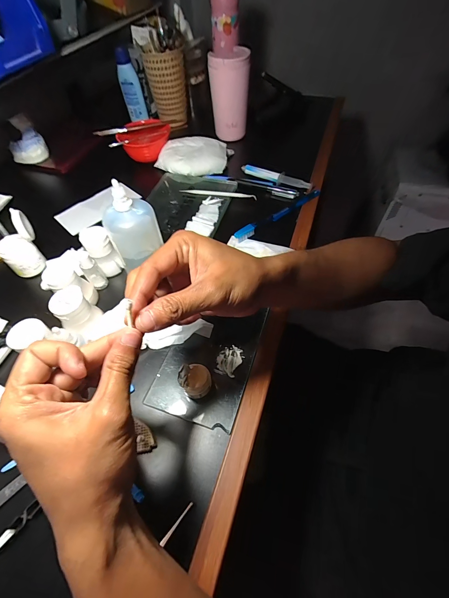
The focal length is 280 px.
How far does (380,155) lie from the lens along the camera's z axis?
1052 millimetres

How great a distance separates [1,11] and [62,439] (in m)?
0.585

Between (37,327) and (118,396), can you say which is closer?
(118,396)

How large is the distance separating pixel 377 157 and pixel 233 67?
775mm

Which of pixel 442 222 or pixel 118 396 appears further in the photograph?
pixel 442 222

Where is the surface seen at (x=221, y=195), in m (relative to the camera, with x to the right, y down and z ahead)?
(-0.005, -0.185, 0.510)

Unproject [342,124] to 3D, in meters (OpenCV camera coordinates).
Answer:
(0.370, -0.546, 0.891)

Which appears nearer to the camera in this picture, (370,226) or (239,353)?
(239,353)

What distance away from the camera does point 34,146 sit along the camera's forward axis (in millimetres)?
589

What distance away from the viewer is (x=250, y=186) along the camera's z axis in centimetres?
53.5

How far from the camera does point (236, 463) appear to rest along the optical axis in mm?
272

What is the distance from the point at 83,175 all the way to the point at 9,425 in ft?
1.909

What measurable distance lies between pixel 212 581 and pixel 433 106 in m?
1.229

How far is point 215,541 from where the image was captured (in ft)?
0.789

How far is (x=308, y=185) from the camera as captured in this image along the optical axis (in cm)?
50.8

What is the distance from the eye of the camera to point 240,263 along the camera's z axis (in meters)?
0.235

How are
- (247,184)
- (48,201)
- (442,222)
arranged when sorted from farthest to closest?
(442,222)
(48,201)
(247,184)

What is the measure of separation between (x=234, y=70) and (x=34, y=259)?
481 millimetres

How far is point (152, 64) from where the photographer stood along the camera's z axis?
0.587 metres

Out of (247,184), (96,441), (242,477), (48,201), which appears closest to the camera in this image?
(96,441)

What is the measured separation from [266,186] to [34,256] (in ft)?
1.320

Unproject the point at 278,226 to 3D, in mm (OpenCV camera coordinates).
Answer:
(91, -124, 484)

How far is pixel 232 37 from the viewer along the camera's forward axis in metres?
0.592
